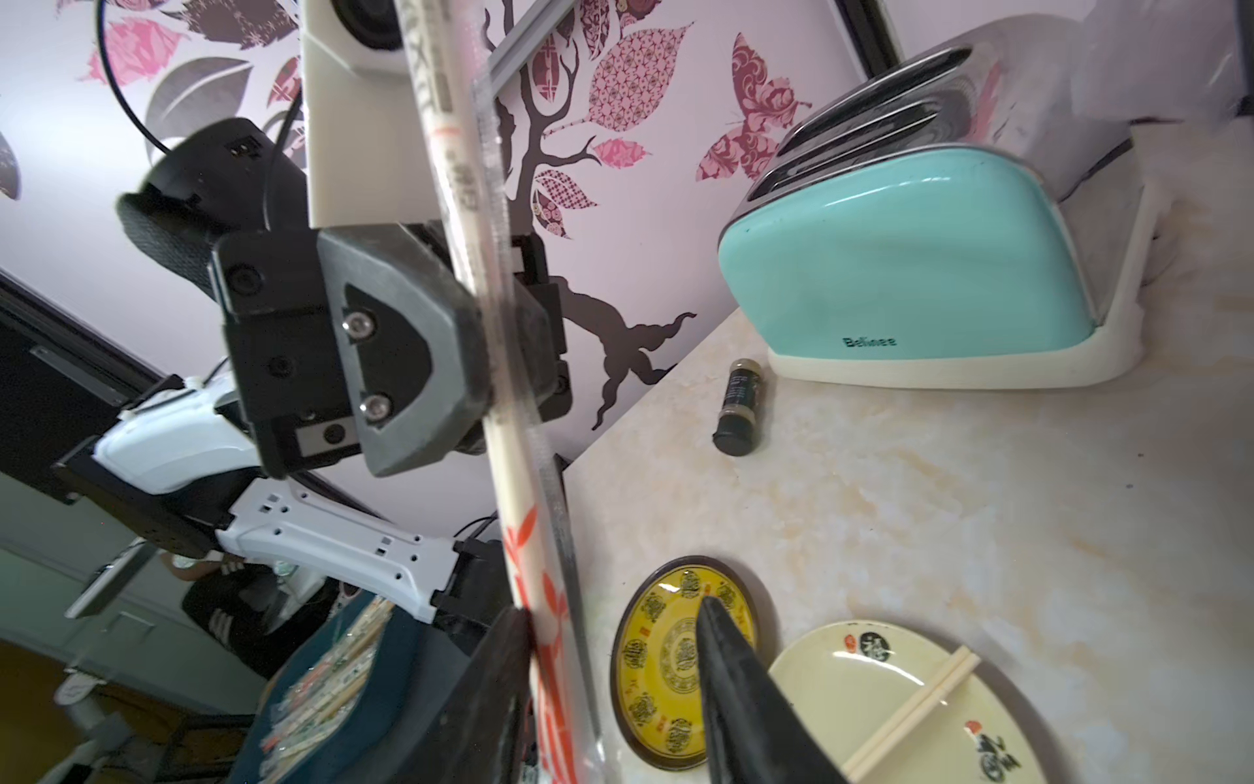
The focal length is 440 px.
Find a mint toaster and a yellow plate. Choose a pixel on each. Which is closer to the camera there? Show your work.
Mint toaster: pixel (934, 243), depth ≈ 28.7 cm
Yellow plate: pixel (655, 692), depth ≈ 37.5 cm
Depths: 28.7 < 37.5
Answer: mint toaster
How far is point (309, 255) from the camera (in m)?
0.12
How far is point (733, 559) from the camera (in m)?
0.41
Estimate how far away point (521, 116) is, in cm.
57.6
